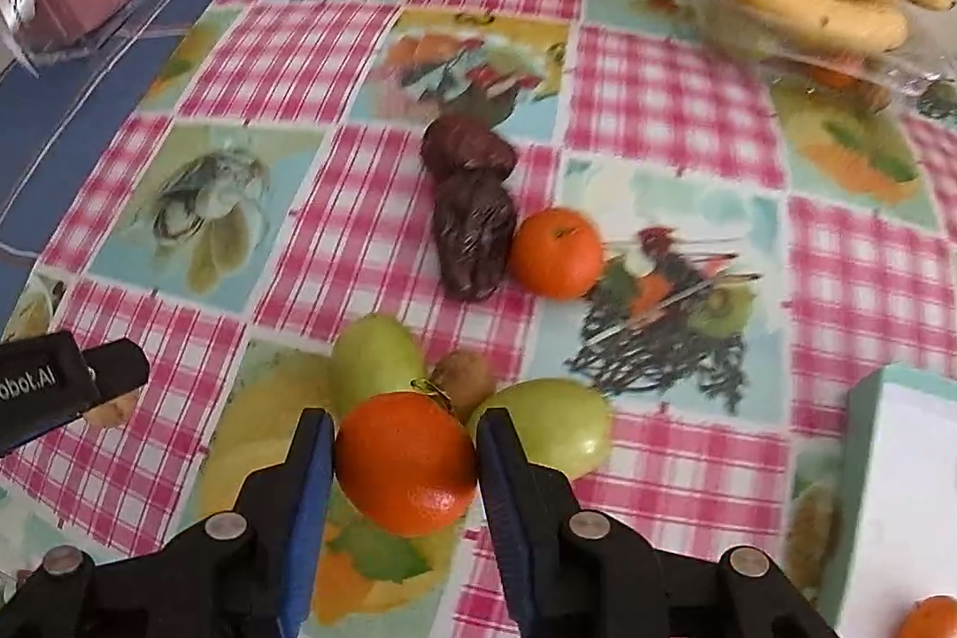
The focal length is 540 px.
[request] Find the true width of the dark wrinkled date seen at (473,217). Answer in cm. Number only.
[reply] 3.4
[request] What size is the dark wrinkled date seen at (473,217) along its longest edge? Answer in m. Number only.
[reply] 0.055
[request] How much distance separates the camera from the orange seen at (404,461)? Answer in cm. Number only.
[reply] 11.6
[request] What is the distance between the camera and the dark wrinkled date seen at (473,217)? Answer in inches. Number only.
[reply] 8.7
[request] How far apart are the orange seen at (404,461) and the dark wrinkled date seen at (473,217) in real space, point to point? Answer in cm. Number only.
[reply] 12.8
